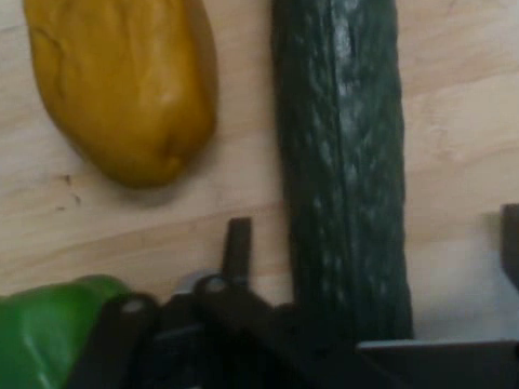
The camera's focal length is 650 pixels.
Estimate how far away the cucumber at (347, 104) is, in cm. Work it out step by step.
Physical span ≈ 3.7 cm
Edge pixels: (277, 107), (400, 102)
Span in the image = √((400 - 277)² + (107 - 102)²) = 123 px
Distance = focal length · physical span / span in the image = 650 · 3.7 / 123 = 19.6 cm
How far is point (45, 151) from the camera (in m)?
0.248
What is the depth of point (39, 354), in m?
0.175
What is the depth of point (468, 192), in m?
0.210
